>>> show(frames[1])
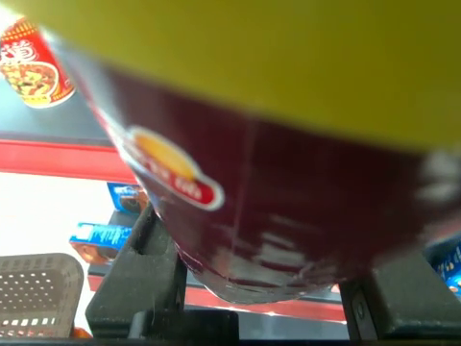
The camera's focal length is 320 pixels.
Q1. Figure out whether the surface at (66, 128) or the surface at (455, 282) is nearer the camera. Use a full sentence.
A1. Comparing the surface at (455, 282) and the surface at (66, 128), the smaller distance from the camera belongs to the surface at (66, 128).

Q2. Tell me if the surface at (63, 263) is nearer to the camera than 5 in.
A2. Nope

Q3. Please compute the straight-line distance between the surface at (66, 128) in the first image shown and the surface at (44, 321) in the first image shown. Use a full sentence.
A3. From the surface at (66, 128) in the first image shown to the surface at (44, 321) in the first image shown it is 8.4 in.

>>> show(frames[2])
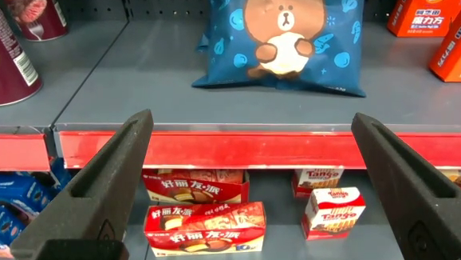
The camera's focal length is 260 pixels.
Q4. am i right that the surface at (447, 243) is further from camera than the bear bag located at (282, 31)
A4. Nope

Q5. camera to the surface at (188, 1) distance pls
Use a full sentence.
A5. The range from the camera to the surface at (188, 1) is 18.6 in.

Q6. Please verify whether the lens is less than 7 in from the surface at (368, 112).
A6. Nope

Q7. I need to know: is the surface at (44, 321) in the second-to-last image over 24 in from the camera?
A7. Nope

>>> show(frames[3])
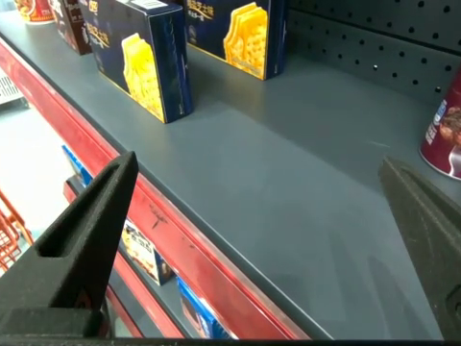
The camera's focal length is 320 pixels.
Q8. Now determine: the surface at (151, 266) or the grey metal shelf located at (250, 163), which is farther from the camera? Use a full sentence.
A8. Comparing the surface at (151, 266) with the grey metal shelf located at (250, 163), the object at greater depth is the surface at (151, 266).

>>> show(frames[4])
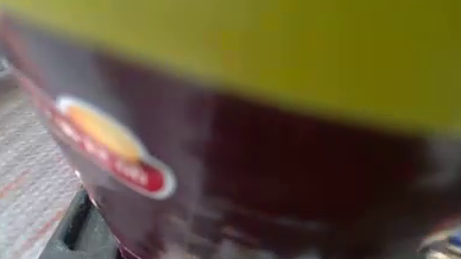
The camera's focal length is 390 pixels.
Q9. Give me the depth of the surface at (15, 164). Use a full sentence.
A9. The camera sees the surface at (15, 164) at a depth of 20.4 in.

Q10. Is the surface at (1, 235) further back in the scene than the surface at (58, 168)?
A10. Nope

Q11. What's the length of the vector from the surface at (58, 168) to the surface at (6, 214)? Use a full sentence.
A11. Going straight from the surface at (58, 168) to the surface at (6, 214) covers 3.5 in.

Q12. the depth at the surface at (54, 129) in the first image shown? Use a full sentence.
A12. From where the picture was taken, the surface at (54, 129) in the first image shown is about 14.1 in away.

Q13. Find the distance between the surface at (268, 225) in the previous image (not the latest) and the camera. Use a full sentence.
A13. Seen from the camera, the surface at (268, 225) in the previous image (not the latest) lies at a depth of 9.7 in.

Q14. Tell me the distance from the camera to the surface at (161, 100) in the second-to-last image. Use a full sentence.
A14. The camera sees the surface at (161, 100) in the second-to-last image at a depth of 12.7 in.

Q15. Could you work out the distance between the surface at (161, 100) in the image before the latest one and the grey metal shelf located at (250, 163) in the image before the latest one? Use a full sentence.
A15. The distance of the surface at (161, 100) in the image before the latest one from the grey metal shelf located at (250, 163) in the image before the latest one is about 4.5 in.

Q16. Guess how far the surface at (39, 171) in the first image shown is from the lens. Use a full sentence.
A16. From where the picture was taken, the surface at (39, 171) in the first image shown is about 14.5 in away.

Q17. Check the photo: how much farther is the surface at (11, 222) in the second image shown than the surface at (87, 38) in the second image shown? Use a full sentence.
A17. Depth-wise, the surface at (11, 222) in the second image shown exceeds the surface at (87, 38) in the second image shown by 4.3 in.

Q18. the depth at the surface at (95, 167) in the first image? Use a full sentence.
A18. Looking through the camera, the surface at (95, 167) in the first image is about 14.0 in away.

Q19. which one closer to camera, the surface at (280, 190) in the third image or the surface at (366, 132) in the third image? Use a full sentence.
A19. Looking at the surface at (280, 190) in the third image and the surface at (366, 132) in the third image, the camera sits closer to the surface at (280, 190) in the third image.

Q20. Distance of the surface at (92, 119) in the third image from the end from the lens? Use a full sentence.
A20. Measured from the camera, the surface at (92, 119) in the third image from the end is 11.5 in away.

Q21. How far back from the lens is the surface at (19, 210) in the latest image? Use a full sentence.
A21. From where the picture was taken, the surface at (19, 210) in the latest image is about 18.5 in away.

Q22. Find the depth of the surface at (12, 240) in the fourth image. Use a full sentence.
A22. Seen from the camera, the surface at (12, 240) in the fourth image lies at a depth of 17.4 in.

